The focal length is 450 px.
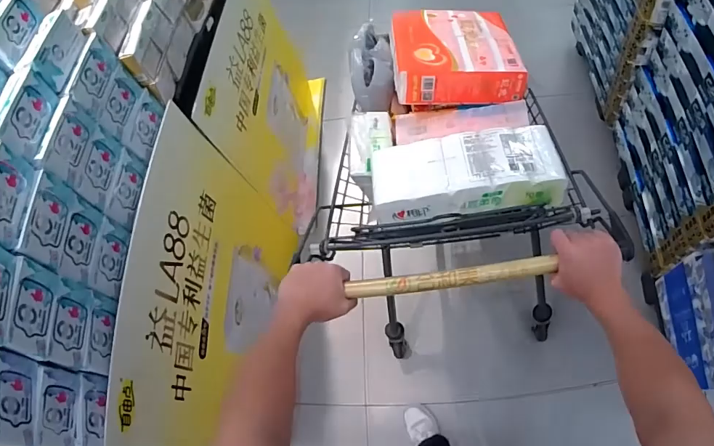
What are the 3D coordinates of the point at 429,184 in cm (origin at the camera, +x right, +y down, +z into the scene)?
(12.9, -6.9, 78.9)

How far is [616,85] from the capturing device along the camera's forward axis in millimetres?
1323

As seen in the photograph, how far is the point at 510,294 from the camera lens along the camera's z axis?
1492mm

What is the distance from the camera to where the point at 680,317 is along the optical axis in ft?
3.42

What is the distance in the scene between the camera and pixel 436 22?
3.290 ft

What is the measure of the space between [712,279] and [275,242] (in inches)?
56.96

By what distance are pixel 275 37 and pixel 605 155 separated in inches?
57.78

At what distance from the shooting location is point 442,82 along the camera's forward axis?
0.91 meters

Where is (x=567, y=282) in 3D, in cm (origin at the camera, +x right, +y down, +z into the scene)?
(27.9, 8.6, 54.7)

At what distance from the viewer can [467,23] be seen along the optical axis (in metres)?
1.00

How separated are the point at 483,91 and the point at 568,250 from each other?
19.97 inches

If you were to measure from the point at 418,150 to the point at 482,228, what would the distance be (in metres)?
0.20

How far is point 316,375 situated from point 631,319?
131.2cm

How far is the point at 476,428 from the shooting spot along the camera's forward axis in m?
1.41

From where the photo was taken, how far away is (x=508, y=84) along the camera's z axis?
90.2cm

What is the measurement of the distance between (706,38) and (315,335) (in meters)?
1.53

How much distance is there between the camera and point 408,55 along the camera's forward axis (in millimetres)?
923

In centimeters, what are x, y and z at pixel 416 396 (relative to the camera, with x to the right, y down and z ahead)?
(18.9, 61.8, 148.8)
